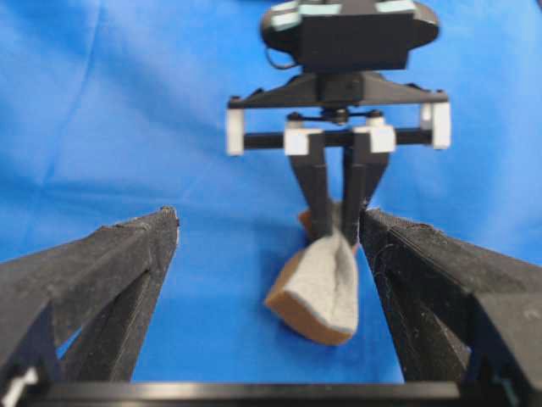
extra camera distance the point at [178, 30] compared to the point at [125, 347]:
41.3 centimetres
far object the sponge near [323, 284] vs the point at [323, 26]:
The sponge near [323, 284]
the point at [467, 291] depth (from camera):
9.3 centimetres
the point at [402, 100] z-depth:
32.2 centimetres
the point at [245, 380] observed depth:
34.4 centimetres
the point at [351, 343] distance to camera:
35.8 centimetres
